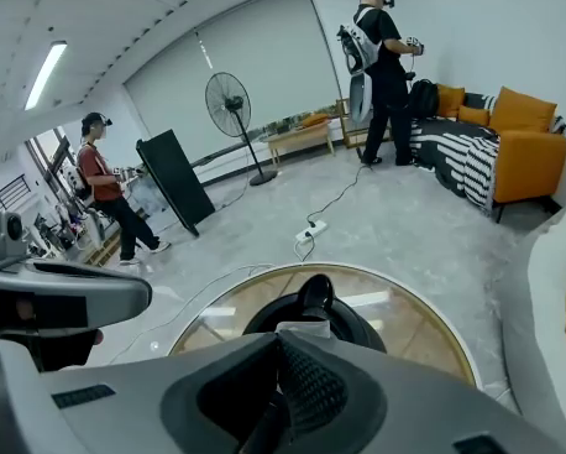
What distance separates the spot at pixel 266,128 from the camera?
[A] 0.59 meters [B] 1.69 meters [C] 1.00 meters [D] 2.87 meters
Answer:
D
If I drew a straight line from the spot at pixel 197,332 to the spot at pixel 266,128, how long would it be?
[A] 5.64 meters [B] 3.11 meters [C] 10.22 meters
Answer:
B
What is the direct line distance between the spot at pixel 253,191 and the spot at pixel 261,202?
[A] 0.20 meters [B] 0.41 meters [C] 0.28 meters [D] 0.58 meters
Answer:
B
Tell me whether the spot at pixel 229,297 is closer to the camera than the spot at pixel 396,171.
[A] No [B] Yes
Answer:
B
